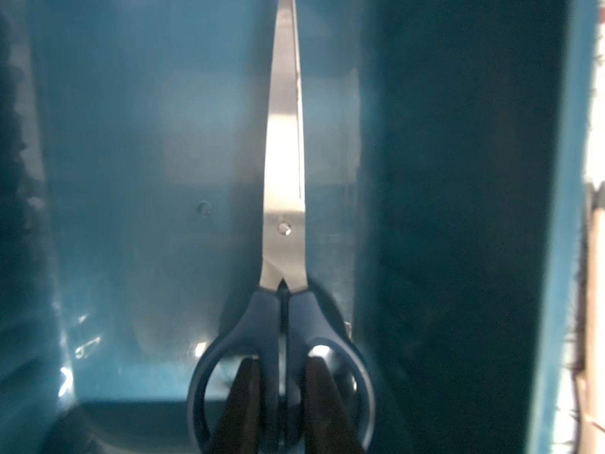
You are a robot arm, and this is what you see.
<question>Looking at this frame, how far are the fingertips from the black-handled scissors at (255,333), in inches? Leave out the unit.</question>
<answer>0.9</answer>
